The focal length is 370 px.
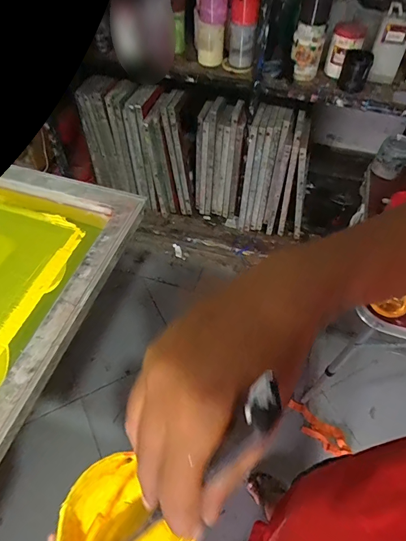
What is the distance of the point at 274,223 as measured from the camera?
1.634 metres

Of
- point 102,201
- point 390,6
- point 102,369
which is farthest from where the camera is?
point 102,369

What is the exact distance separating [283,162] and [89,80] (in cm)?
76.4

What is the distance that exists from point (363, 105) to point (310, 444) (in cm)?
115.1

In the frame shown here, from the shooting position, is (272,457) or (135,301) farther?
(135,301)

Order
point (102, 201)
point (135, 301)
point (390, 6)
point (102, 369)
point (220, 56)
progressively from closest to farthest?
point (102, 201)
point (390, 6)
point (220, 56)
point (102, 369)
point (135, 301)

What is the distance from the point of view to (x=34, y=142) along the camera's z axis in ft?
5.593

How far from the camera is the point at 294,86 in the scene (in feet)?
4.104

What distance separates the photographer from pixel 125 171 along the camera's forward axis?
1593 millimetres

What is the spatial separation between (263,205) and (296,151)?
0.291m

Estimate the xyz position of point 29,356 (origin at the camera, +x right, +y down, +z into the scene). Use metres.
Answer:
(-0.215, 0.107, 0.468)

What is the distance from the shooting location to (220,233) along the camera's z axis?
1797 millimetres

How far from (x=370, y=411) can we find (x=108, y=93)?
4.870 feet

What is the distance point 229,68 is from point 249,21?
0.515 ft

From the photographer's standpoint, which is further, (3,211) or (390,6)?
(390,6)

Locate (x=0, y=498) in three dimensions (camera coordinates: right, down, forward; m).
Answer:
(-0.640, 0.721, 1.195)

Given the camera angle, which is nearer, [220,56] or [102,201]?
[102,201]

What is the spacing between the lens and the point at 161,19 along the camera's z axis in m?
1.172

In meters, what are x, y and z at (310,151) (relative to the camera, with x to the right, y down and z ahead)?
(0.625, -0.688, 2.159)

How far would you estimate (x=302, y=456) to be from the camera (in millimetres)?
1251

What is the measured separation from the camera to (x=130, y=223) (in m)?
0.602

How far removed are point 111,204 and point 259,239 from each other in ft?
3.708

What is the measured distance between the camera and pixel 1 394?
0.444 meters
